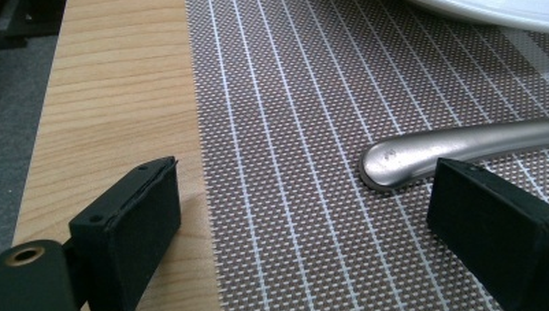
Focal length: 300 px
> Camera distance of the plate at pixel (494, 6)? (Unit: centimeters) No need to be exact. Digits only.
10
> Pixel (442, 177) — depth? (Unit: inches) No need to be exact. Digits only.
3
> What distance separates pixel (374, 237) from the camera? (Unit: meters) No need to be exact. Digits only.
0.10
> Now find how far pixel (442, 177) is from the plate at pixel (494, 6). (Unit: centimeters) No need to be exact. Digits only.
7
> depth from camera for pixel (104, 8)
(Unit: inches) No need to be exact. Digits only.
6
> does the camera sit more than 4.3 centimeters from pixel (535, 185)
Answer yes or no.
Yes.
